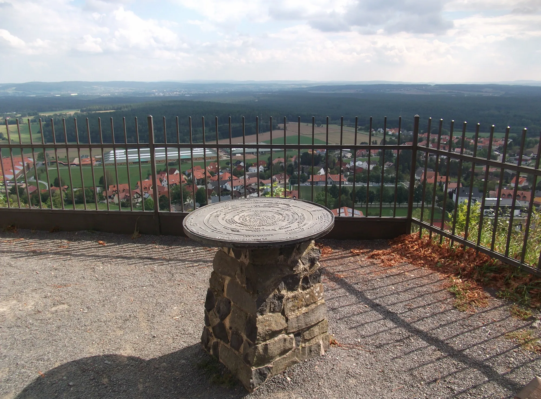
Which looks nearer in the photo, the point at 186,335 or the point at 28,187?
the point at 186,335

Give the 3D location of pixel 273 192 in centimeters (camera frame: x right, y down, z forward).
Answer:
(6, -13, 697)

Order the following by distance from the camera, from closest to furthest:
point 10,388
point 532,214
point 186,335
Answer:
point 10,388 < point 186,335 < point 532,214

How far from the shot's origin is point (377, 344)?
360cm

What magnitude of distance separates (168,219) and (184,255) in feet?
3.22

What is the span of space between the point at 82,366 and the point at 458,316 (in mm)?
3720

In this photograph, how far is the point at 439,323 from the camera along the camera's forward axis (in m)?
3.94

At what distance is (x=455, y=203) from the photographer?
5617mm

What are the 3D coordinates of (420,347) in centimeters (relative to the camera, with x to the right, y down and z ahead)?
(139, 137, 356)

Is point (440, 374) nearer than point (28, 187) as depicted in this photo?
Yes

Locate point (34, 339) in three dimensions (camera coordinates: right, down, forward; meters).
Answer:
(-2.36, 1.40, 3.84)

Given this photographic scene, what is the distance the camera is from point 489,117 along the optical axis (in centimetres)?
1753

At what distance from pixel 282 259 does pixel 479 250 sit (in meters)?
3.27

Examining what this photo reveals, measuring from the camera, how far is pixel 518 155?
4.34 meters

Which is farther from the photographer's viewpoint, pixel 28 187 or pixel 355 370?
pixel 28 187

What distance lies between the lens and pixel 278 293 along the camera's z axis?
10.2ft

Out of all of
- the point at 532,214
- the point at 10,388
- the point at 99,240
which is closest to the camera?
the point at 10,388

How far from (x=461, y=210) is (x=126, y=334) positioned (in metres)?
5.39

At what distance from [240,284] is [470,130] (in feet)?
12.5

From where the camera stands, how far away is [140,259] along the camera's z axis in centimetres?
596

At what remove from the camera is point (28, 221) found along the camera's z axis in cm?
719

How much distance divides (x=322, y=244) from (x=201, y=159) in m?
2.63

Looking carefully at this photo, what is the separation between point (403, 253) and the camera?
5.83 meters
